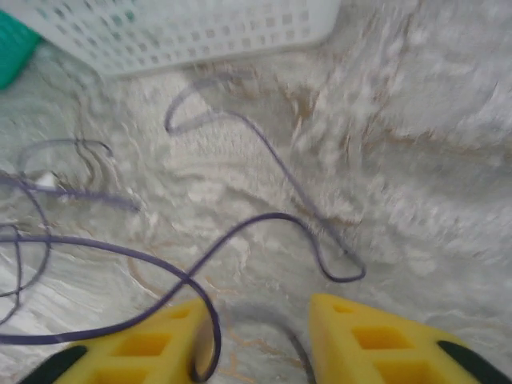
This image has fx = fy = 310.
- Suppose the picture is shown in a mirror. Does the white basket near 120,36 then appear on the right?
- Yes.
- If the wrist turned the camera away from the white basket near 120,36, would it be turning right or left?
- Right.
